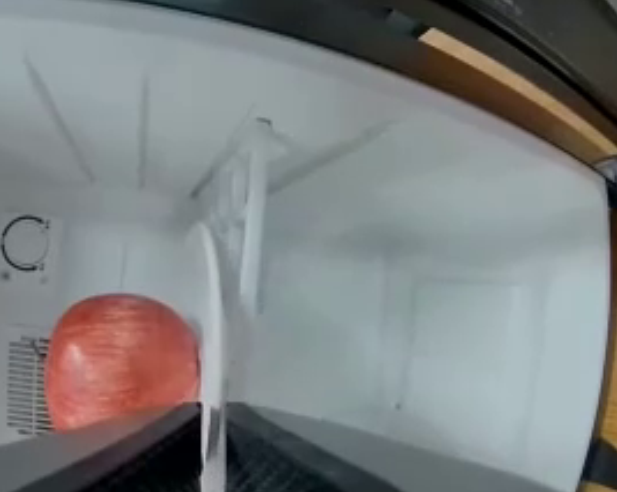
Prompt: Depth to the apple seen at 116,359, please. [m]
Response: 0.115 m

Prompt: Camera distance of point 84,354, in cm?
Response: 11.2 cm

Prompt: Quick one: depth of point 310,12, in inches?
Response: 3.6 in

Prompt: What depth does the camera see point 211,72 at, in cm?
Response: 10.1 cm

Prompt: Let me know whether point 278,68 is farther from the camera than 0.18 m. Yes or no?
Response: no

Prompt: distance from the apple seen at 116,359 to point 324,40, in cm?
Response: 13.3 cm

